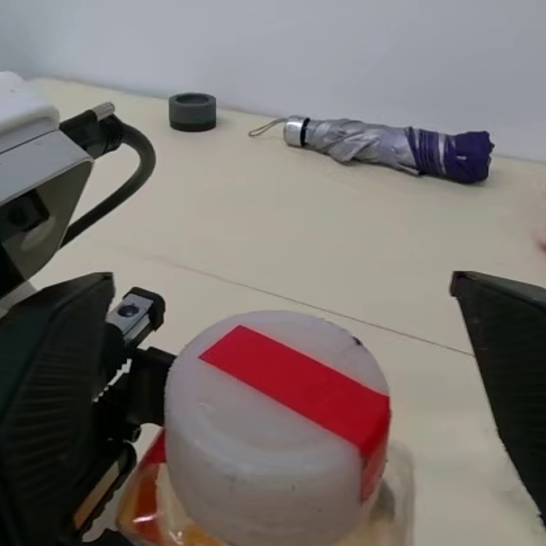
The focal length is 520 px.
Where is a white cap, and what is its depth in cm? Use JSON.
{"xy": [267, 481], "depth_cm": 7.8}
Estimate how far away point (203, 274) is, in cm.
39.2
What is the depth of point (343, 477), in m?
0.08
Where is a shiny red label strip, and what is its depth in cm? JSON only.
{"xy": [351, 410], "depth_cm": 8.6}
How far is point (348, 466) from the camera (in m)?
0.08
